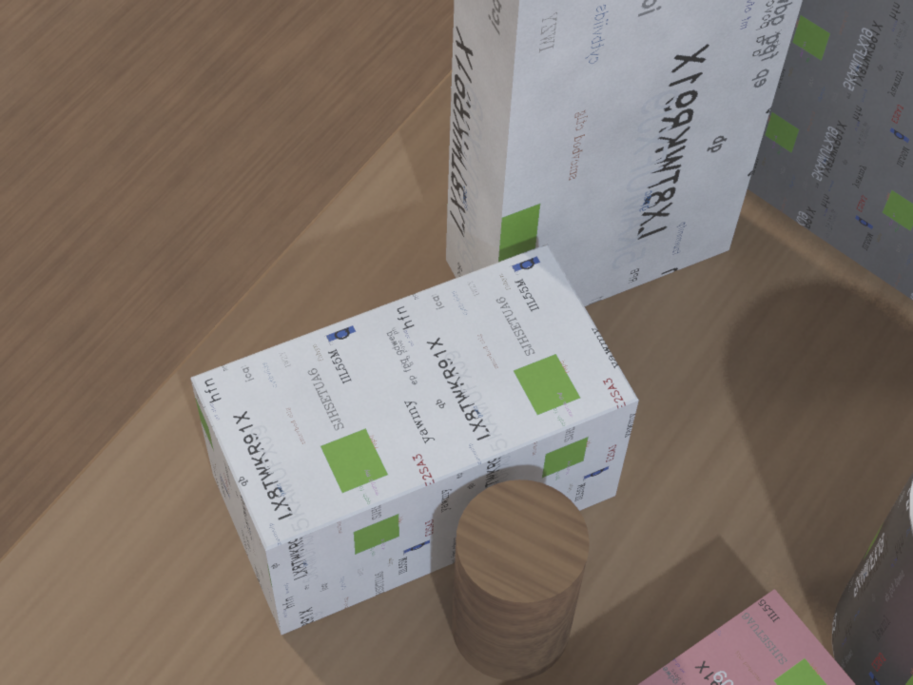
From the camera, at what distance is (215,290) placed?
4.592 feet

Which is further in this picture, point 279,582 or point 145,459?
point 145,459

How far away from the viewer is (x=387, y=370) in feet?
1.740

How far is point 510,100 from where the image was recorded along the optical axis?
0.498 metres

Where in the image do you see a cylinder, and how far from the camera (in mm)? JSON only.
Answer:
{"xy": [517, 578], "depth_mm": 498}

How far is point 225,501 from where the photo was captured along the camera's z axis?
22.74 inches

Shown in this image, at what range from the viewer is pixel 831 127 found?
1.961 feet

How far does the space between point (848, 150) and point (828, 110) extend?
17 millimetres

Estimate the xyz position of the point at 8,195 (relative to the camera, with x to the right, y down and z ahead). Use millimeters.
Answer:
(-386, -126, 1444)

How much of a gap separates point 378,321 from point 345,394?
0.094ft

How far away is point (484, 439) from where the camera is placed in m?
0.519

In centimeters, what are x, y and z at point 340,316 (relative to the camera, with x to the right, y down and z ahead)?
(-4.3, -1.0, 62.4)

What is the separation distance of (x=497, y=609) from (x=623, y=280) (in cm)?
16.6

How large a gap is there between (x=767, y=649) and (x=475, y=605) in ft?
0.307

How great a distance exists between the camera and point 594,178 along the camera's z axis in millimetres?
555

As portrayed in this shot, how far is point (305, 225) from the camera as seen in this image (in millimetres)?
1435

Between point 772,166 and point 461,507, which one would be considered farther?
point 772,166

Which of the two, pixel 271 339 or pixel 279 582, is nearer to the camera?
pixel 279 582
